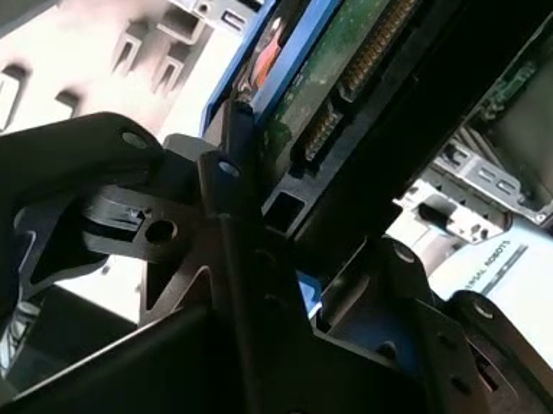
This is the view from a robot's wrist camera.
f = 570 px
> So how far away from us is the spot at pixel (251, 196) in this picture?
11.7 centimetres.
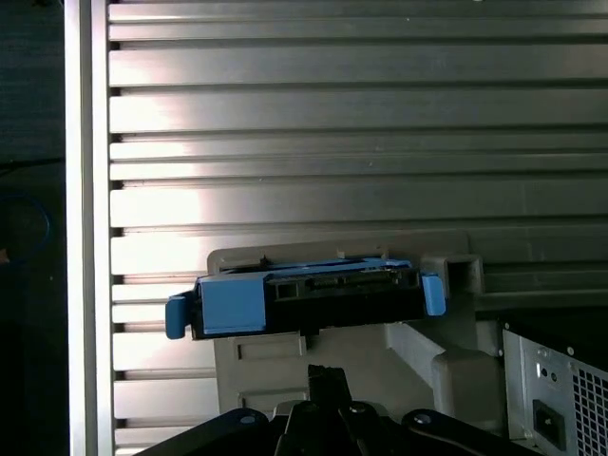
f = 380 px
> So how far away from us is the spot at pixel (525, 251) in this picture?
32.0 centimetres.
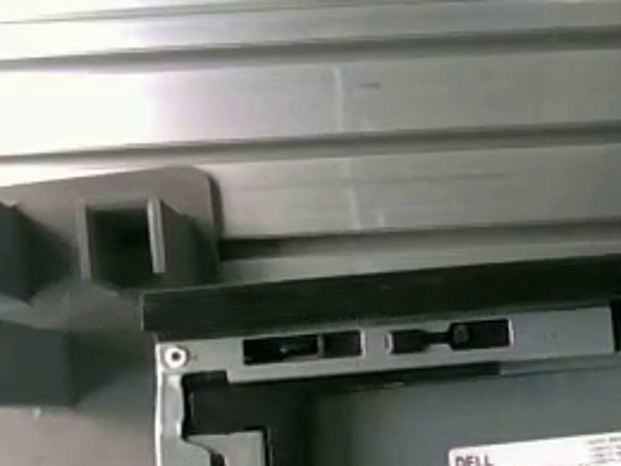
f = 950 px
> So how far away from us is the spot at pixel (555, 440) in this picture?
21.2 centimetres.
